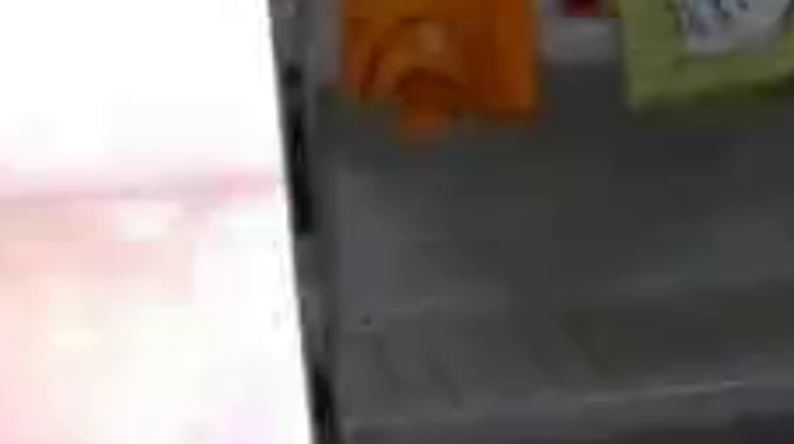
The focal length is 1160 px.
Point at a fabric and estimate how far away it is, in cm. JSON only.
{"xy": [435, 40], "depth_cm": 104.0}
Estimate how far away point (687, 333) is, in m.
1.370
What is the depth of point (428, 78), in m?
1.056
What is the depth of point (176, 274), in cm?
167.1
